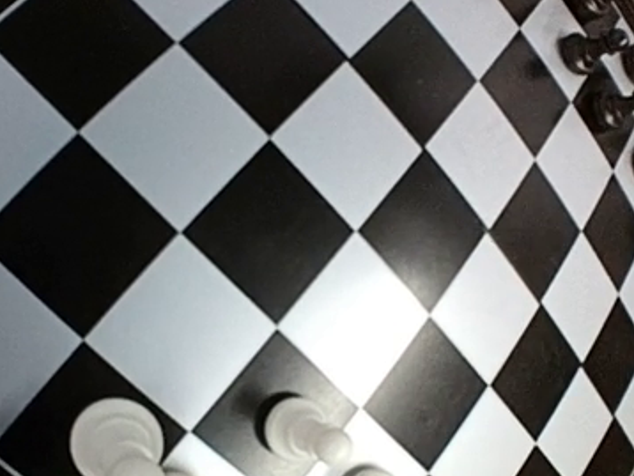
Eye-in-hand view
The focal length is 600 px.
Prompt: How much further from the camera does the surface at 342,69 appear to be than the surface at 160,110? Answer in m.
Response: 0.022 metres.

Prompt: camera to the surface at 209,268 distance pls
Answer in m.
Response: 0.131 metres.

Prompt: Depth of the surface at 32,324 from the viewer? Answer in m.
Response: 0.112 metres.

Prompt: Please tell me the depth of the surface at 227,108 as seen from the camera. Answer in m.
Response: 0.136 metres.

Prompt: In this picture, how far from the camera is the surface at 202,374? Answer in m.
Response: 0.128 metres.

